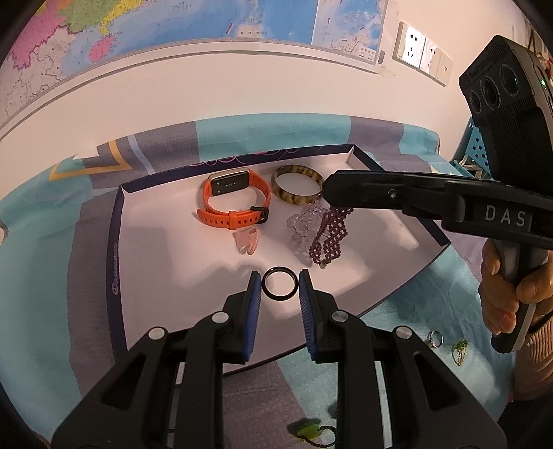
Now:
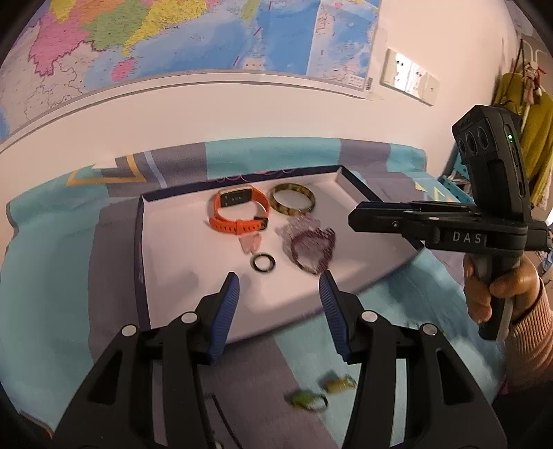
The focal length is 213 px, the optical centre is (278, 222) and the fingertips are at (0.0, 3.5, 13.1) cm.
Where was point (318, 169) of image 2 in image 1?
[327, 149]
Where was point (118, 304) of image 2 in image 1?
[95, 316]
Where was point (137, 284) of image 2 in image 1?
[110, 296]
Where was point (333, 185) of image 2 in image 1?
[343, 167]
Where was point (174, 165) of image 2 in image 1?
[161, 148]
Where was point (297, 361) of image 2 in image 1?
[303, 387]
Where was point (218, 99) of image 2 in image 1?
[210, 72]
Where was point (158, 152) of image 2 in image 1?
[143, 135]
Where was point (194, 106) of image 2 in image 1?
[182, 81]
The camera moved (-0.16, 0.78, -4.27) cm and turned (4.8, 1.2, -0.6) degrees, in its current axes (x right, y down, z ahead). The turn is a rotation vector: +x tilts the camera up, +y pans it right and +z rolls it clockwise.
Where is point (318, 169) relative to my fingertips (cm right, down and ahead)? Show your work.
Same point in image 1: (327, 149)
Lens distortion: small
Without the rotation = (327, 149) rotated by (-4.8, -1.2, 0.6) degrees = (322, 169)
Disparity in x = 322 - 318 = 4 px, too small to triangulate
Depth by eye ≈ 31.1 cm
Right of the camera ≈ 6.1 cm
Down from the camera ≈ -8.0 cm
From the fingertips = (right, down, depth) - fingertips = (6.1, -8.0, 31.1) - (0.0, 3.5, 13.1) = (6.1, -11.5, 18.0) cm
Is that point where the fingertips would close? no
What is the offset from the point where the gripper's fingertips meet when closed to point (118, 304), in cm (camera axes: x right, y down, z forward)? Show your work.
Same point in image 1: (95, 316)
Lens distortion: too large to triangulate
Depth by eye ≈ 14.4 cm
Right of the camera ≈ -14.7 cm
Down from the camera ≈ 7.5 cm
From the fingertips = (right, down, depth) - fingertips = (-14.7, 7.5, 14.4) - (0.0, 3.5, 13.1) = (-14.7, 4.0, 1.3) cm
Is that point where the fingertips would close? no
